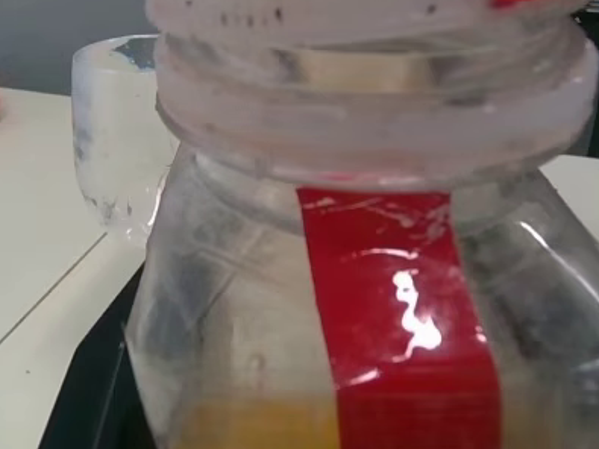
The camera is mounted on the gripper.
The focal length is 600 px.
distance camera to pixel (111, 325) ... 0.07 meters.
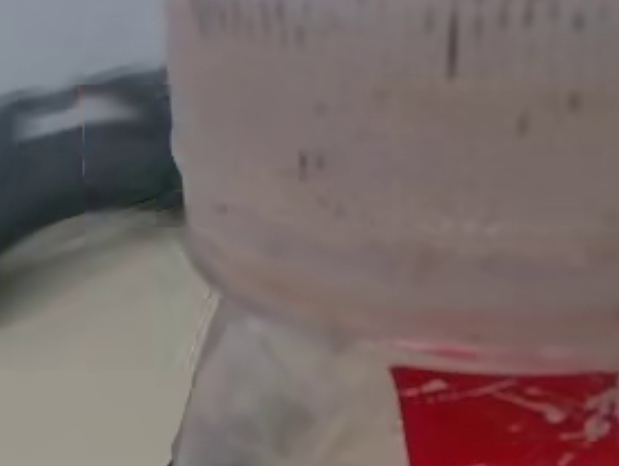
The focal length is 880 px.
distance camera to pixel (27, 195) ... 0.41 meters.
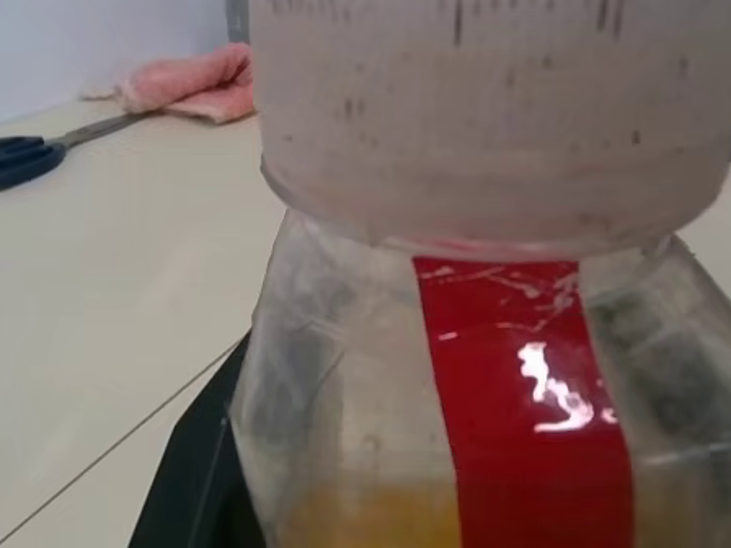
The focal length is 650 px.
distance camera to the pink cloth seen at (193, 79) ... 0.58 meters.
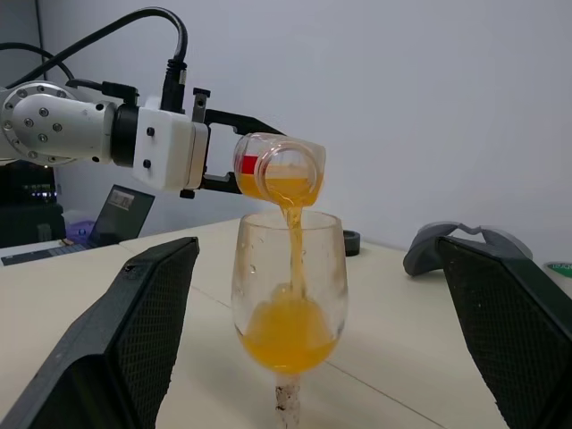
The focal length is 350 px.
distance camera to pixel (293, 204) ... 0.21 meters.
